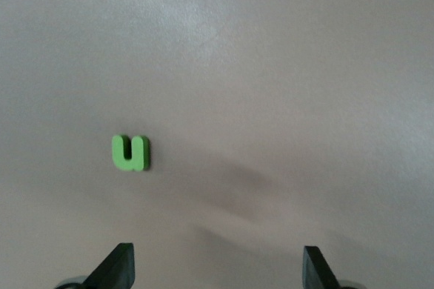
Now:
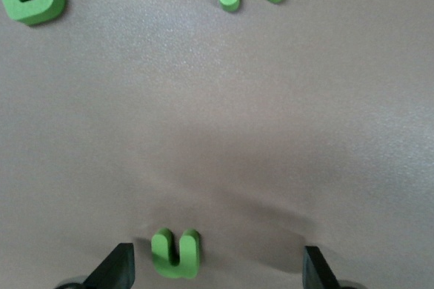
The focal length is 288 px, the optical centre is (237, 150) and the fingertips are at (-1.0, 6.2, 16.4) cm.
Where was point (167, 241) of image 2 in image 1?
[123, 141]
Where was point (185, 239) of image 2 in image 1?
[135, 139]
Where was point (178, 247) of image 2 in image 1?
[131, 145]
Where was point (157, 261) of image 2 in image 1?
[115, 155]
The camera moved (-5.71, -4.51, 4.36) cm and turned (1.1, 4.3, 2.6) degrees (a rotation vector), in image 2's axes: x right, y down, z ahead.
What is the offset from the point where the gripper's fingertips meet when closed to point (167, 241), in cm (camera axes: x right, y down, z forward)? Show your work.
Same point in image 1: (123, 141)
Lens distortion: small
Without the rotation = (123, 141) rotated by (-1.1, -4.3, -2.6) degrees = (97, 152)
Parallax in y = 152 - 241 = -89 px
Pixels from centre = 152 - 150 = 2 px
Depth = (focal length * move down - pixels from centre * move ahead) / parallax = (288 * (-4.51) - 2 * 4.36) / (-89) = (-1298.88 - 8.72) / (-89) = -1307.6 / (-89) = 14.7 cm
Right of the camera = (x - centre x) * depth / focal length = (167 - 237) * 14.7 / 288 = -3.6 cm
Down from the camera = (y - centre y) * depth / focal length = (241 - 150) * 14.7 / 288 = 4.6 cm
Offset = (right, down, depth) - fingertips = (-3.6, 4.6, 14.7) - (-1.0, 6.2, 16.4) = (-2.6, -1.6, -1.7) cm
Would closing now pinch that exact spot? maybe
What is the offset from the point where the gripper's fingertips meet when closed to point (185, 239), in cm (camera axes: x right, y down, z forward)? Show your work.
Same point in image 1: (135, 139)
Lens distortion: small
Without the rotation = (135, 139) rotated by (-1.1, -4.3, -2.6) degrees = (110, 150)
Parallax in y = 150 - 239 = -89 px
Pixels from centre = 150 - 150 = 0 px
Depth = (focal length * move down - pixels from centre * move ahead) / parallax = (288 * (-4.51) - 0 * 4.36) / (-89) = (-1298.88 - 0) / (-89) = -1298.88 / (-89) = 14.6 cm
Right of the camera = (x - centre x) * depth / focal length = (185 - 237) * 14.6 / 288 = -2.6 cm
Down from the camera = (y - centre y) * depth / focal length = (239 - 150) * 14.6 / 288 = 4.5 cm
Offset = (right, down, depth) - fingertips = (-2.6, 4.5, 14.6) - (-1.0, 6.2, 16.4) = (-1.6, -1.7, -1.8) cm
Would closing now pinch that exact spot? no
